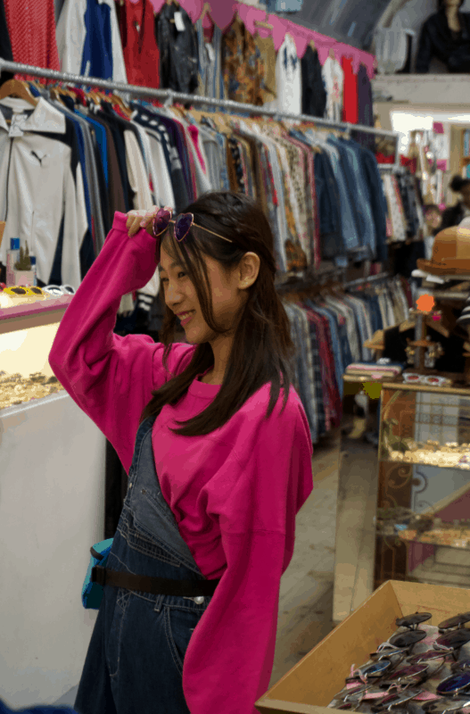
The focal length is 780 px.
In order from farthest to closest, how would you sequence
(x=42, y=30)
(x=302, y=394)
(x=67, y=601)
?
1. (x=302, y=394)
2. (x=42, y=30)
3. (x=67, y=601)

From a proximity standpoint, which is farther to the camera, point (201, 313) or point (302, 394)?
point (302, 394)

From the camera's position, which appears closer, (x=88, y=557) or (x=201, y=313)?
(x=201, y=313)

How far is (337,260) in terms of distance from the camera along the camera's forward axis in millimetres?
5695

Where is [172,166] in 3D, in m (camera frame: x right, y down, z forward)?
(-0.32, -0.98, 4.03)

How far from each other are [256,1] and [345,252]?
6.21ft

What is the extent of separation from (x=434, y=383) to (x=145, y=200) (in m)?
1.71

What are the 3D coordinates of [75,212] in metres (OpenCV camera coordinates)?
(-0.69, -0.63, 3.41)

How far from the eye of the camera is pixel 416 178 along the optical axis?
25.4 ft

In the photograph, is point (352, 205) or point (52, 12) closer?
point (52, 12)

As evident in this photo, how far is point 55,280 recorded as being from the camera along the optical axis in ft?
11.3

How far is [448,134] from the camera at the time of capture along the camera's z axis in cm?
854

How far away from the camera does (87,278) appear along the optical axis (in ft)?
4.82

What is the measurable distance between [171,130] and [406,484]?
7.27ft

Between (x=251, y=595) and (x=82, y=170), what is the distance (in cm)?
264

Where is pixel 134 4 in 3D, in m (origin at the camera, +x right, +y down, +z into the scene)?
(-0.54, -1.88, 4.19)

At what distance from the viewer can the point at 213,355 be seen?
1.51 meters

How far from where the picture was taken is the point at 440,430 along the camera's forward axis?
284cm

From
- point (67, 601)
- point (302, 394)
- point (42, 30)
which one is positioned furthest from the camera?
point (302, 394)

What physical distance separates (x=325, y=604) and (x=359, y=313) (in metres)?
3.19

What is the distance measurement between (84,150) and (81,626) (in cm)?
205

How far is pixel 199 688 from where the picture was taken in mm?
1257

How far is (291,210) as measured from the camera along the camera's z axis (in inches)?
201
